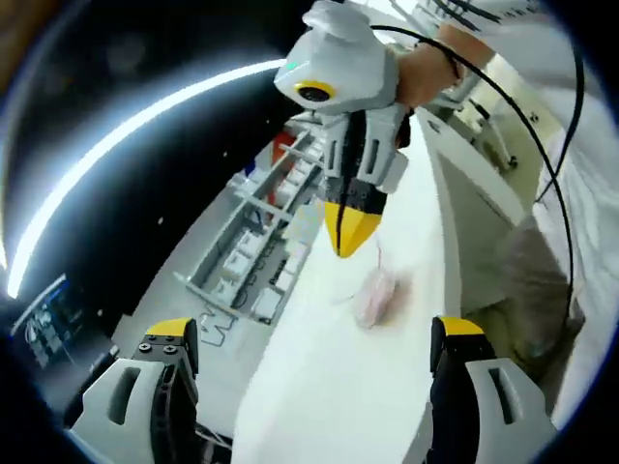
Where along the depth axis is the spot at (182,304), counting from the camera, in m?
2.357 m.
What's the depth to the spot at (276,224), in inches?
113.4 in.
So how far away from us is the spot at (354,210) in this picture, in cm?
12.4 cm.
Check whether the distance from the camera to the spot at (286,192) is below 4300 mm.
Yes.
